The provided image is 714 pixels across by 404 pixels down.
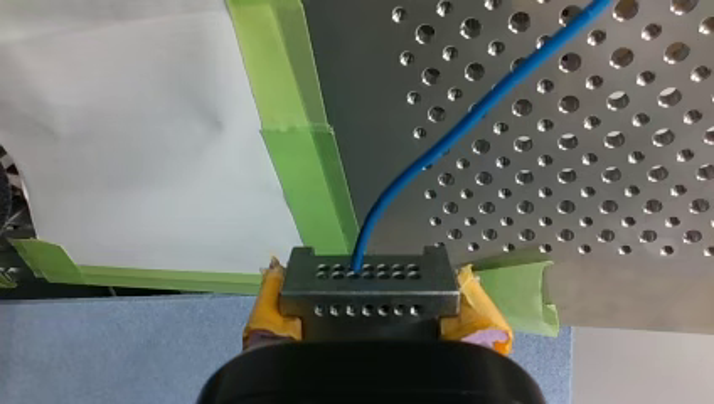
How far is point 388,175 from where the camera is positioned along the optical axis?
0.951 ft

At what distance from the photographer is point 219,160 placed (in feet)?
1.04

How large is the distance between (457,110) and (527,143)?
40 mm

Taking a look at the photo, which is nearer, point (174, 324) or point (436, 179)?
point (436, 179)

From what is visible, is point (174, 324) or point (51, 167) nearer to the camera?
point (51, 167)

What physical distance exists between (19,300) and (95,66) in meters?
0.28

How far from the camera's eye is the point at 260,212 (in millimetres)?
341

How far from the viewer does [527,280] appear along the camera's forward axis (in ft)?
0.98

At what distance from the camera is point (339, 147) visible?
0.28m

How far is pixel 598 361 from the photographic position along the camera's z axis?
0.43 m

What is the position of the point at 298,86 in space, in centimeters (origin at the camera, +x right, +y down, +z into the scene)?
(-3.2, -6.8, 26.6)

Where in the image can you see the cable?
(470, 120)

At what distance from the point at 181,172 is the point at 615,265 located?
27.3 cm

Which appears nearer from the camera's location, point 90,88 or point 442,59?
point 442,59

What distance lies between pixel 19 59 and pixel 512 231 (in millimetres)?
321

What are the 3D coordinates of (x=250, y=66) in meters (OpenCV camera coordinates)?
(-0.057, -0.079, 0.266)

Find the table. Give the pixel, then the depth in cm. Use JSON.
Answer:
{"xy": [362, 101], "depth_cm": 26.2}

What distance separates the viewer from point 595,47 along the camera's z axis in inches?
8.48

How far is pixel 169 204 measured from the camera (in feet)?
1.18
